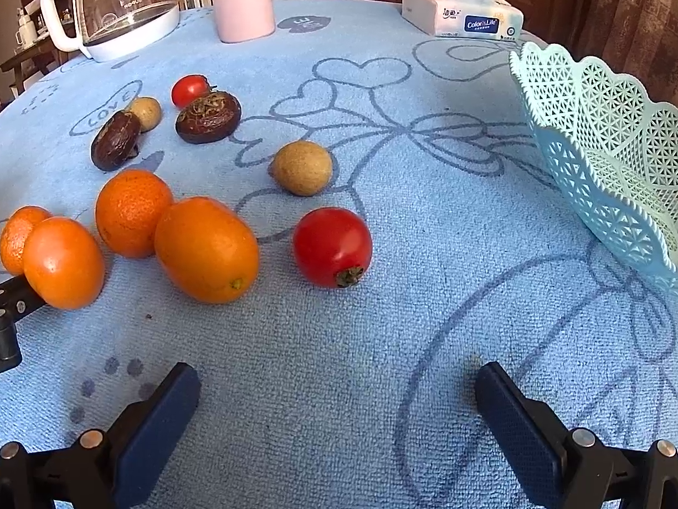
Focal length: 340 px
the tissue pack at pixel (459, 1)–the small brown fruit at pixel (302, 164) distance (cm) ... 31
more distant: the pink bottle at pixel (241, 11) or the small brown fruit at pixel (302, 164) ... pink bottle
the red tomato at pixel (330, 242)/the tissue pack at pixel (459, 1) closer to camera ... red tomato
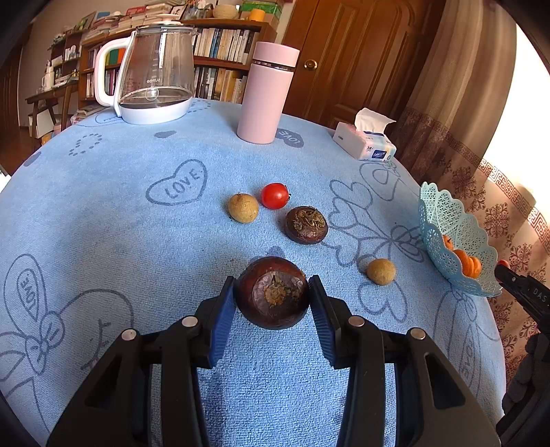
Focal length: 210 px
the red tomato at pixel (275, 196)–the tan fruit at pixel (243, 207) distance (cm) ... 4
more distant: the pale blue lattice fruit basket at pixel (442, 213) or the tan fruit at pixel (243, 207) ... pale blue lattice fruit basket
the tissue pack at pixel (361, 145)/the red tomato at pixel (275, 196) closer to camera ... red tomato
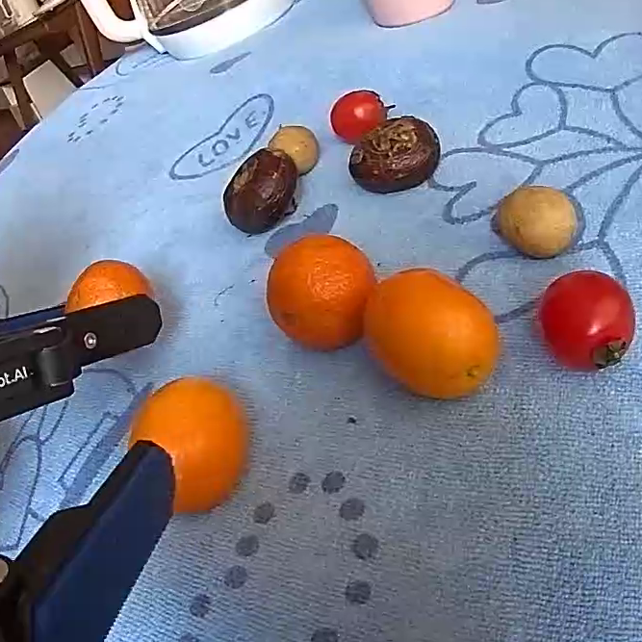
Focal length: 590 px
the small brown fruit at pixel (395, 155)–the red tomato at pixel (582, 312) distance (cm) ... 12
more distant: the red tomato at pixel (582, 312) or the small brown fruit at pixel (395, 155) ... small brown fruit
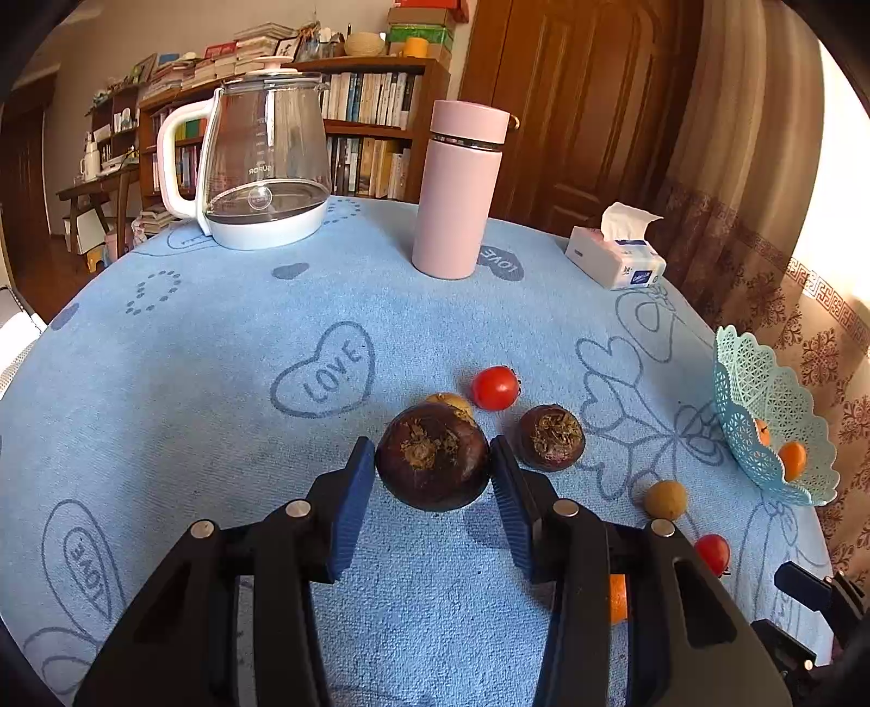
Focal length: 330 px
the tissue box at pixel (614, 264)–the red tomato at pixel (493, 386) distance (cm) ... 27
more distant: the tissue box at pixel (614, 264) or the red tomato at pixel (493, 386) ... tissue box
